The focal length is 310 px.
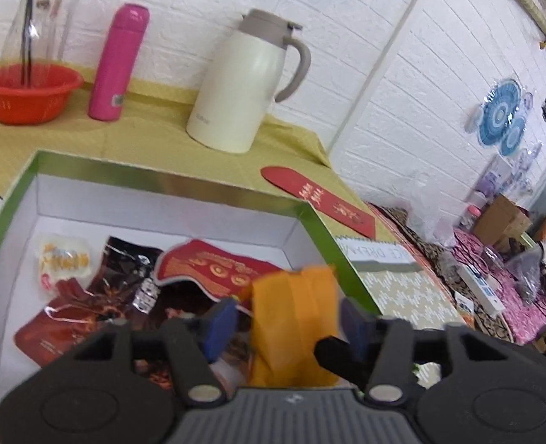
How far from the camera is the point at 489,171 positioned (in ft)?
3.74

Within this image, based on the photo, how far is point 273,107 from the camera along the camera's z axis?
653 mm

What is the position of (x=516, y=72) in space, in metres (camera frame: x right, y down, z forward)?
(0.939, -0.602, 0.818)

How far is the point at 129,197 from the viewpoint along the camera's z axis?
0.843 feet

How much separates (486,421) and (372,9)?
2.496 ft

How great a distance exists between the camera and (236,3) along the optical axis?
476 millimetres

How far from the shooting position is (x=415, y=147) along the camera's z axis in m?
0.89

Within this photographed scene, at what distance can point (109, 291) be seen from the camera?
0.19 metres

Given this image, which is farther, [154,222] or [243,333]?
[154,222]

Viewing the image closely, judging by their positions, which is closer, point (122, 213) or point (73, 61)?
point (122, 213)

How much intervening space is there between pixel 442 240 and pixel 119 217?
936mm

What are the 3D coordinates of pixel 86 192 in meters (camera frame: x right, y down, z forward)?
(-0.166, -0.027, 0.238)

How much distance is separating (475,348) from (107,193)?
0.918ft

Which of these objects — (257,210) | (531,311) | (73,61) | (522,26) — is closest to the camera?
(257,210)

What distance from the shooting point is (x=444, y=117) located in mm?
846

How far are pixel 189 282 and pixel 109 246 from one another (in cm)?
7.2

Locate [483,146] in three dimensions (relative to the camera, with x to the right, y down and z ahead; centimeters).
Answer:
(85.0, -31.7, 101.7)

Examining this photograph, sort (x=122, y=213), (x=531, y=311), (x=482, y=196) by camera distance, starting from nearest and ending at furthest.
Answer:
(x=122, y=213) < (x=531, y=311) < (x=482, y=196)

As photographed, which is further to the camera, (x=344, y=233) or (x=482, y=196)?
(x=482, y=196)

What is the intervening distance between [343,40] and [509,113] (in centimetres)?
90.8

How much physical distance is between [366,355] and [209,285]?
13.6 centimetres

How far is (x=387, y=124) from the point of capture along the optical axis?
0.79m

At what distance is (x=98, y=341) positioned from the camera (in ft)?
0.26
